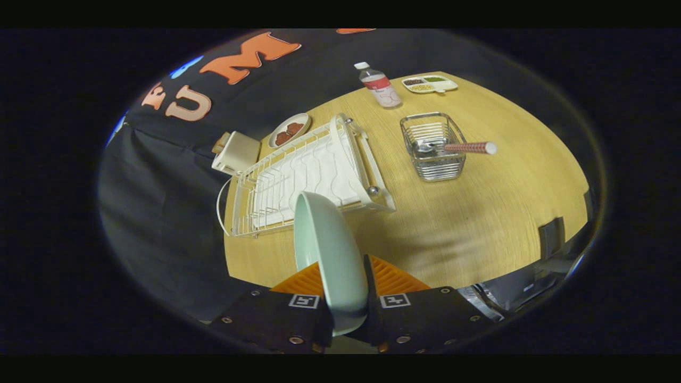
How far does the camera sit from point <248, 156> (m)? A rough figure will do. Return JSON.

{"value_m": 0.59}

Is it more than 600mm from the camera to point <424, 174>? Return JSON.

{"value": false}

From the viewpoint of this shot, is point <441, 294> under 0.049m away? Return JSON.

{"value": false}

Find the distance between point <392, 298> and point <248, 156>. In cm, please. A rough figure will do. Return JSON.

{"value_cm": 70}

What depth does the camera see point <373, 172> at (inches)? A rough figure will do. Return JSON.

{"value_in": 13}

